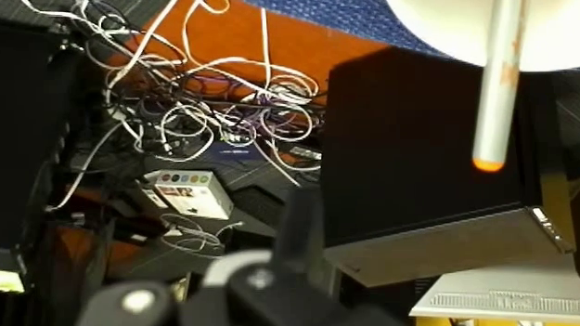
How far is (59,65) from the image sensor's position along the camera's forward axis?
4.894 feet

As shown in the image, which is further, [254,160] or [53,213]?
[254,160]

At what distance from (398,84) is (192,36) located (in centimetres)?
46.6

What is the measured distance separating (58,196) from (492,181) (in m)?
0.928

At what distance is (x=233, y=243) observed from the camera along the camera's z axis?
246.9 cm

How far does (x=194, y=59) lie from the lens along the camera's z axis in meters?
1.571

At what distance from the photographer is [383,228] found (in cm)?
123.2

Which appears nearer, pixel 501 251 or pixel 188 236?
pixel 501 251

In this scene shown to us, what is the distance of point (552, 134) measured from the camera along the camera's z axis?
50.64 inches

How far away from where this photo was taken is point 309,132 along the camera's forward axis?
1740 mm

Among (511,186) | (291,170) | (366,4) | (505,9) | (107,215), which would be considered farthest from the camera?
(107,215)

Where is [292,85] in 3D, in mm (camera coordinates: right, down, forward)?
(9, -182, 1608)

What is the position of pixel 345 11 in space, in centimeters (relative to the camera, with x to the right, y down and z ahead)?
(2.6, -7.0, 31.0)

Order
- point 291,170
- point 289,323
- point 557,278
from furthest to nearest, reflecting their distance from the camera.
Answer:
point 291,170 → point 557,278 → point 289,323

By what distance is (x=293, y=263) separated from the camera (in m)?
0.126

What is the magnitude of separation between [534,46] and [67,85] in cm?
138.3

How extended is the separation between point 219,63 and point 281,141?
12.67 inches

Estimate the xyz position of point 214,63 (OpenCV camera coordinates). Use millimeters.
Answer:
(-167, -226, 1568)

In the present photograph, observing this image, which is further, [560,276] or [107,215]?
[107,215]

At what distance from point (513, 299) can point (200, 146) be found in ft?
2.932

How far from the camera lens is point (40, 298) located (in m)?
1.855

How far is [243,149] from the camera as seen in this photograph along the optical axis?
1.861 meters

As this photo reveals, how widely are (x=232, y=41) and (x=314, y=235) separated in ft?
4.619
